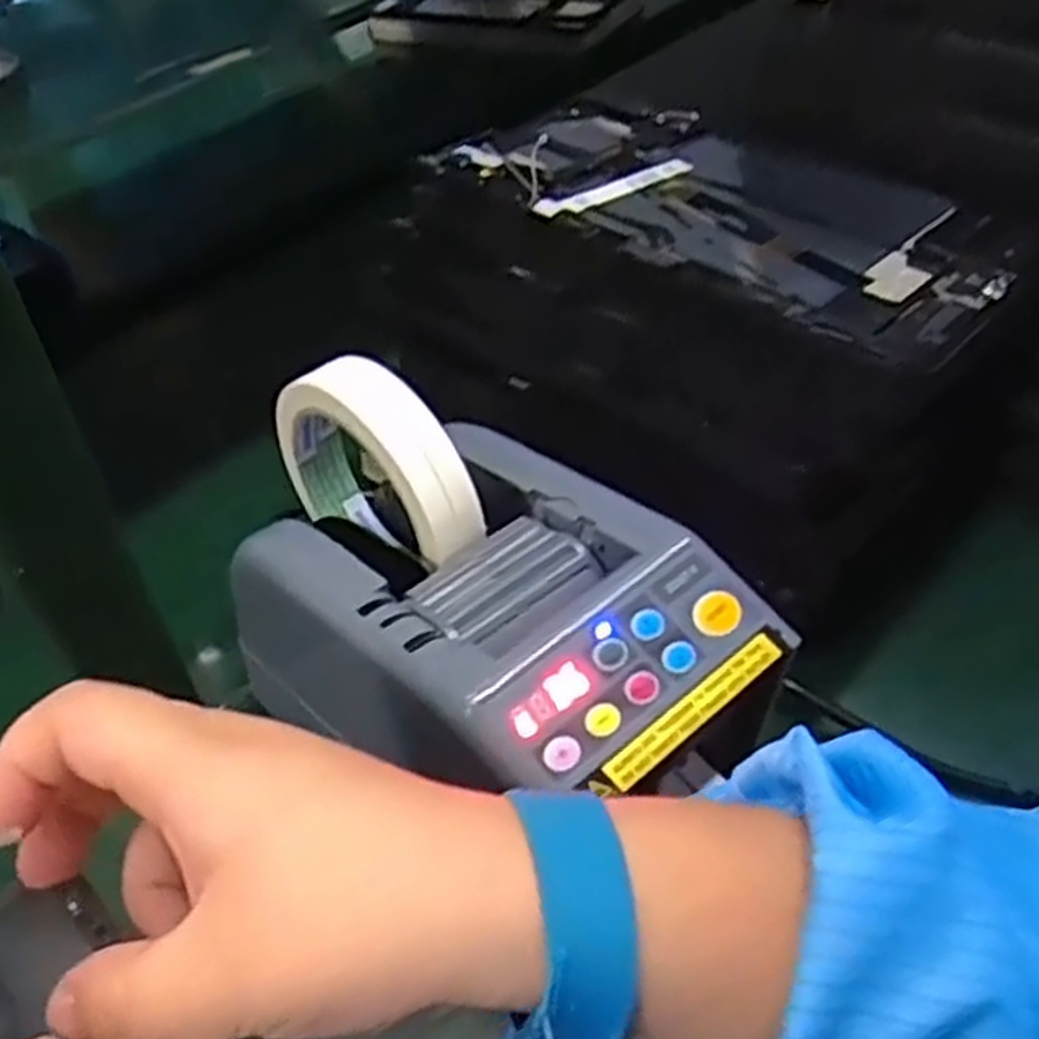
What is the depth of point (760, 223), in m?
0.442
